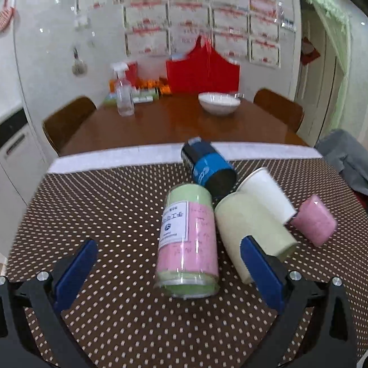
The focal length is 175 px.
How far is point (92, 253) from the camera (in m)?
0.10
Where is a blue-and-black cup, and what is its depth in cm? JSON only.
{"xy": [207, 167], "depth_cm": 26.7}
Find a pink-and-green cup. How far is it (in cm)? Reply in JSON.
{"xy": [186, 240], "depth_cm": 16.7}
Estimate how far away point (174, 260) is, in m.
0.15
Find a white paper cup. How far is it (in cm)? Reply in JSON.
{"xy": [265, 192], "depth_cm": 22.0}
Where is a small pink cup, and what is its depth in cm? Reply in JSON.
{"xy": [314, 220], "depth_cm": 18.9}
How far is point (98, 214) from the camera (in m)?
0.28
